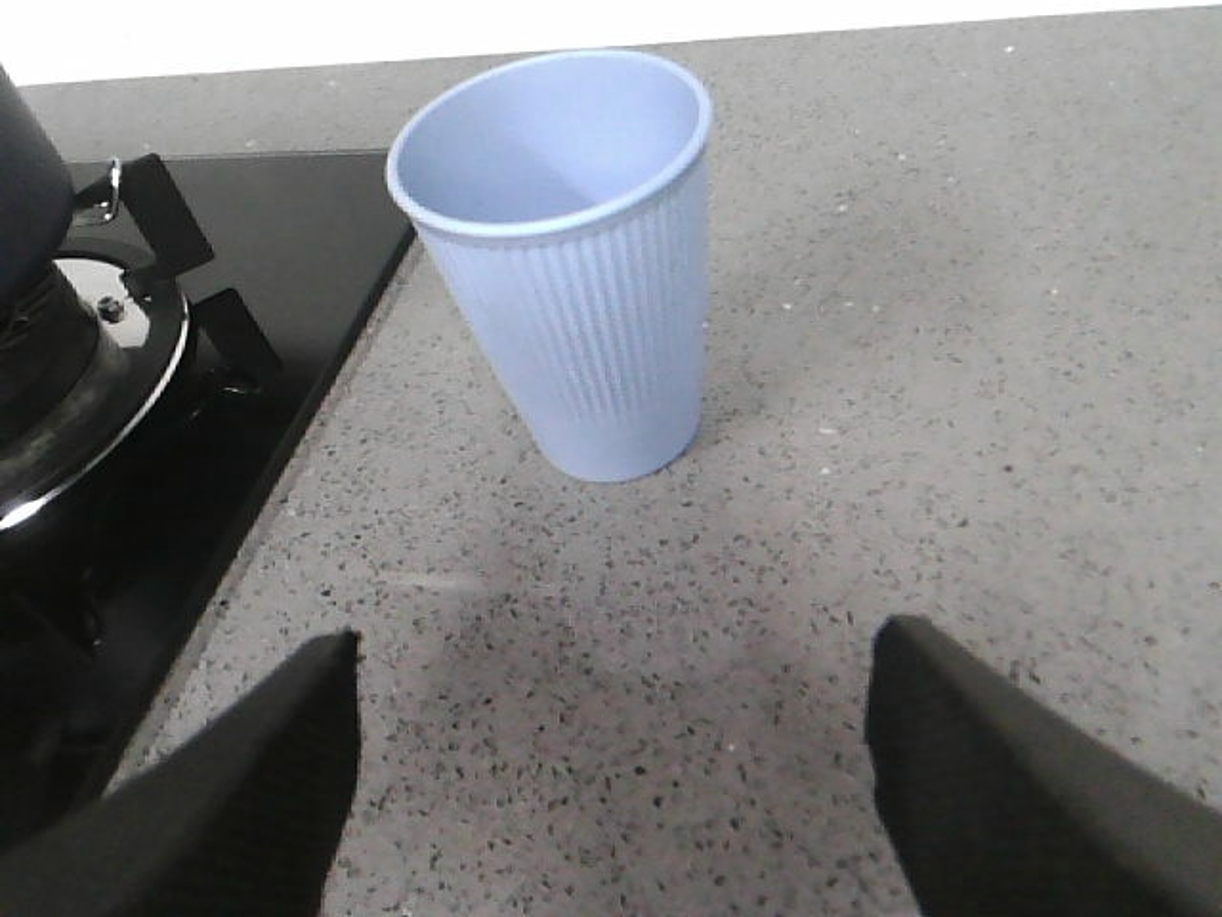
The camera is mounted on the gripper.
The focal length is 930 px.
<question>How wide must the gripper open to fit around the light blue ribbed cup near 564,268?
A: 71 mm
B: 128 mm</question>
<answer>A</answer>
<question>The light blue ribbed cup near 564,268 length?
A: 113 mm
B: 27 mm
C: 56 mm</question>
<answer>A</answer>
<question>What's the z-distance of the light blue ribbed cup near 564,268 from the camera?
A: 216 mm
B: 411 mm
C: 113 mm</question>
<answer>A</answer>
